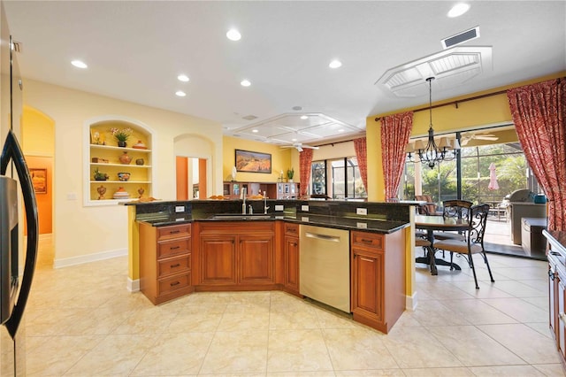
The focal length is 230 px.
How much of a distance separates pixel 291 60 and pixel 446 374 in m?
3.55

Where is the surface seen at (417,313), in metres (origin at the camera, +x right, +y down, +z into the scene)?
(1.37, 1.27, 2.35)

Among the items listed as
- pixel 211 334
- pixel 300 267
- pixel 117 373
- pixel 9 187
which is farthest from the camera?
pixel 300 267

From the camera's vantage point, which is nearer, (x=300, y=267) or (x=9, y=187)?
(x=9, y=187)

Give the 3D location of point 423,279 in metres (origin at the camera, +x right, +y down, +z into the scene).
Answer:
(1.97, 1.28, 3.25)

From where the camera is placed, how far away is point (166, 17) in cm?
233

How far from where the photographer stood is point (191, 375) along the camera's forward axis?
5.24 feet

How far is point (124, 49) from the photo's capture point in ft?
9.41

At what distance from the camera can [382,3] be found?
2.15 meters

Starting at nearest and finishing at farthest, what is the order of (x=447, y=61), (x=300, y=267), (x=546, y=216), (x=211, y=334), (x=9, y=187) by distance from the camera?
(x=9, y=187)
(x=211, y=334)
(x=300, y=267)
(x=447, y=61)
(x=546, y=216)

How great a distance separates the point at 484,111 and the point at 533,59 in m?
1.18

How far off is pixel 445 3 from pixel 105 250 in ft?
20.0

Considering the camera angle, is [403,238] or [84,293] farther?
[84,293]

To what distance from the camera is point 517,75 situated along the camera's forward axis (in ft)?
11.9

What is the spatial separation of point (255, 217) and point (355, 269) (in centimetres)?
136

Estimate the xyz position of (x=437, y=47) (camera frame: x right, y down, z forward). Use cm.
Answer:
(192, -175, 287)

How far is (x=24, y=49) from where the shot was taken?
2.85m

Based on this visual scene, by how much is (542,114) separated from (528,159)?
2.34ft

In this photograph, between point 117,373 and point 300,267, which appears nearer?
point 117,373

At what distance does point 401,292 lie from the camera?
2365mm

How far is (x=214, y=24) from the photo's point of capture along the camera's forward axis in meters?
2.44

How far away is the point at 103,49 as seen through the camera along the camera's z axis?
9.41 feet

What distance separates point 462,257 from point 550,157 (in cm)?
207
